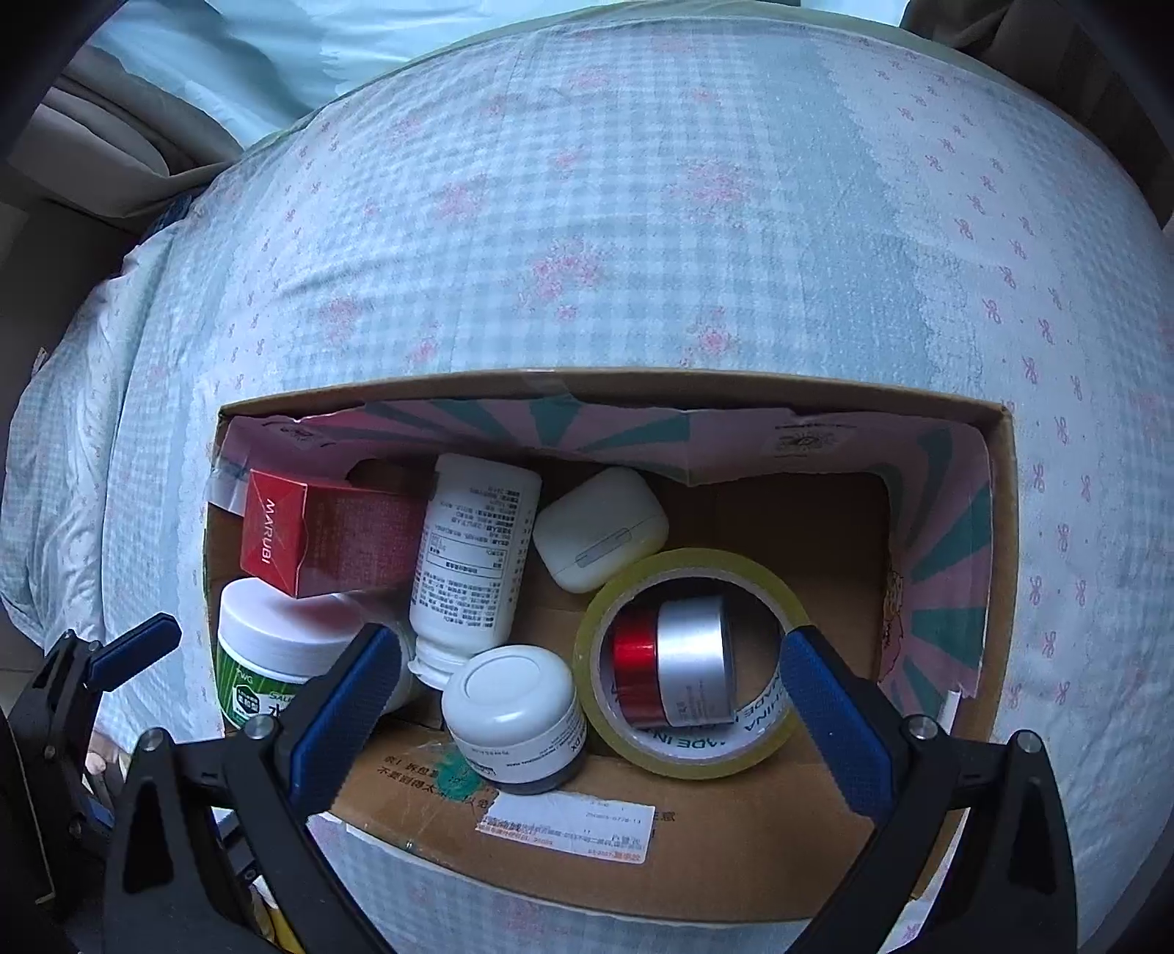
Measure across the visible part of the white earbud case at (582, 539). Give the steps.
Physical span ≈ 5.6 cm
Endpoints: (544, 564), (654, 495)
Span in the image = √((654 − 544)² + (564 − 495)²) = 130 px
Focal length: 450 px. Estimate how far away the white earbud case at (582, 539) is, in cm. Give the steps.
Depth = focal length × physical span / span in the image = 450 × 5.6 / 130 = 19.4 cm
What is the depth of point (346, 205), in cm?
28.0
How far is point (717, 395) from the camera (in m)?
0.110
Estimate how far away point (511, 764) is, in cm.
14.5
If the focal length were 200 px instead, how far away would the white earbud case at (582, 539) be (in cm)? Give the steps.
Depth = focal length × physical span / span in the image = 200 × 5.6 / 130 = 8.6 cm
